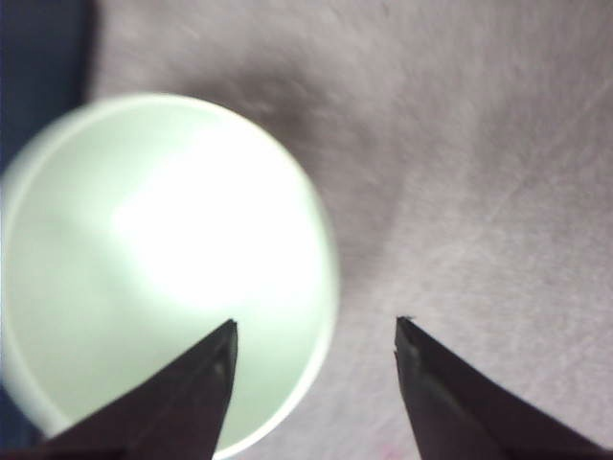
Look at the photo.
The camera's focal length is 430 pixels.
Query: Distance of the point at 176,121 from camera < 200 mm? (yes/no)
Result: Yes.
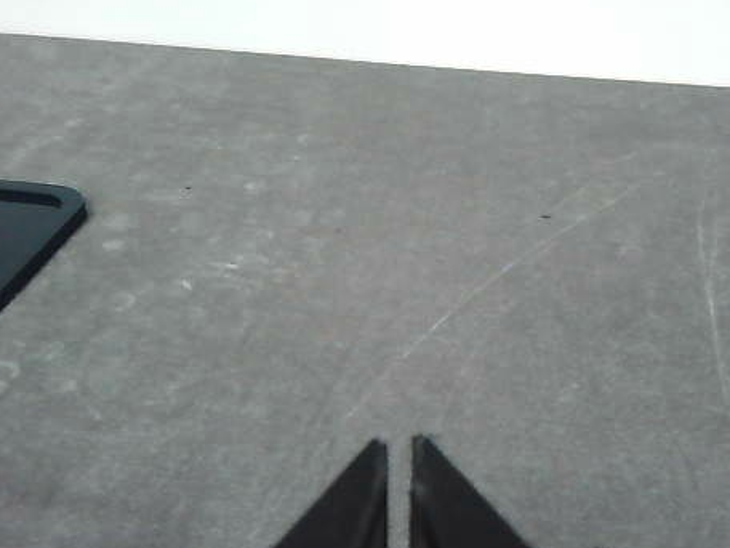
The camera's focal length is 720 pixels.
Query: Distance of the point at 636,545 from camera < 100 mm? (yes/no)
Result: No.
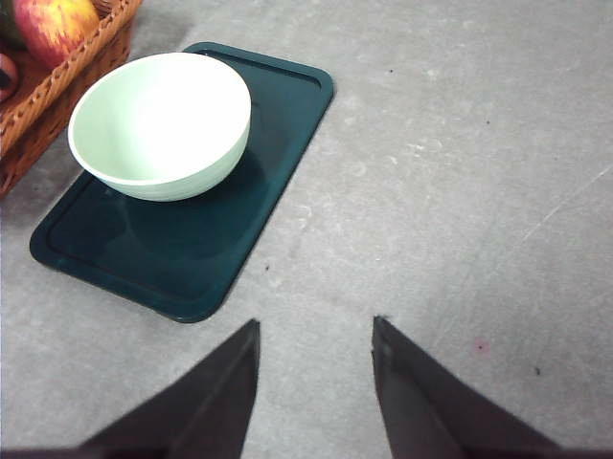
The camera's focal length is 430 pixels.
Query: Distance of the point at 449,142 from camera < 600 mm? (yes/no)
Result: Yes.
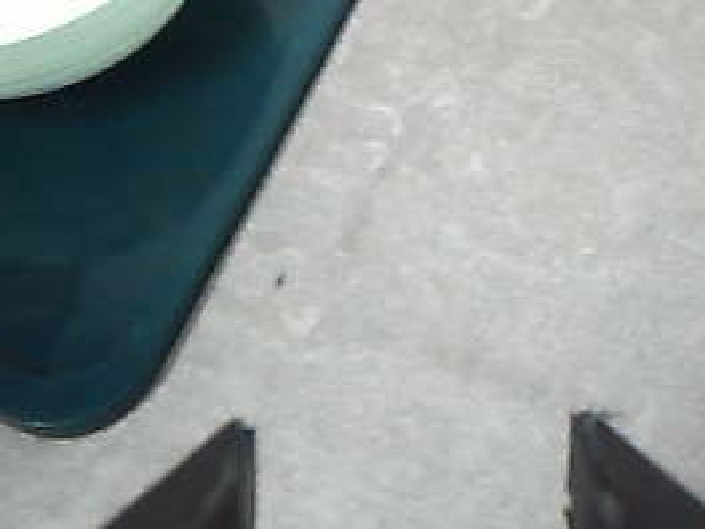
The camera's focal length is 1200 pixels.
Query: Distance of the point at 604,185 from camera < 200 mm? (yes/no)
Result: No.
